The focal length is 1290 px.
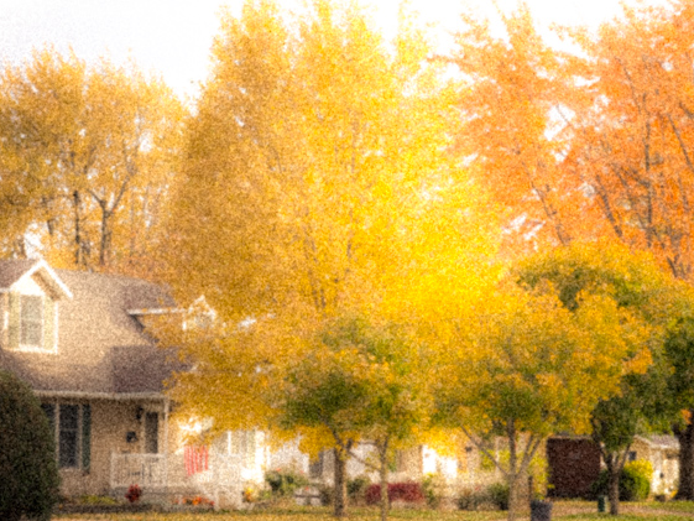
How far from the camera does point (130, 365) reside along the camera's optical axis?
3987 centimetres

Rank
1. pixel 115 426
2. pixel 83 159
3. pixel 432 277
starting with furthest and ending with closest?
pixel 83 159 > pixel 115 426 > pixel 432 277

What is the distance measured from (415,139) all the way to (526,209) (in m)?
11.7

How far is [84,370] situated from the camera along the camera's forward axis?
38.5m

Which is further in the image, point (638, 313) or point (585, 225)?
point (585, 225)

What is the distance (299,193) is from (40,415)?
9.33 m

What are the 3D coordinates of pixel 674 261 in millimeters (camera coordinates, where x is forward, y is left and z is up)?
(43803, -11233, -38)

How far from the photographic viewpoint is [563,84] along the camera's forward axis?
44278 mm

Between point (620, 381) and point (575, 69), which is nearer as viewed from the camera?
point (620, 381)

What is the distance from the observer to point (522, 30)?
4464 centimetres

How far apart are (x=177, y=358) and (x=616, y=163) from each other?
16342 millimetres

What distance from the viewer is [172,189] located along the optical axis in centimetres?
4219

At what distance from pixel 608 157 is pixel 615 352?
1293cm

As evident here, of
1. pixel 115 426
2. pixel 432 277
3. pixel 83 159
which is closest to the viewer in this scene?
pixel 432 277

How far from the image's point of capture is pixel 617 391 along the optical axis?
3233cm

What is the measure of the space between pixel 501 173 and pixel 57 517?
1938cm

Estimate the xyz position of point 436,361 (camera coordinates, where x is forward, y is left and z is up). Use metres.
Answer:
(28.87, -1.99, -2.27)

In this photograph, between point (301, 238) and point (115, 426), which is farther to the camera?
point (115, 426)

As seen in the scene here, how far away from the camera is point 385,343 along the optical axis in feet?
84.5

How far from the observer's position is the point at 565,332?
30.0m

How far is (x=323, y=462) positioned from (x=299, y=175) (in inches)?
721

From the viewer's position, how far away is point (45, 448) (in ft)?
88.6

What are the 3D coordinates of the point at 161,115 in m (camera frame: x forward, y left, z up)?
(57.05, 8.06, 6.30)
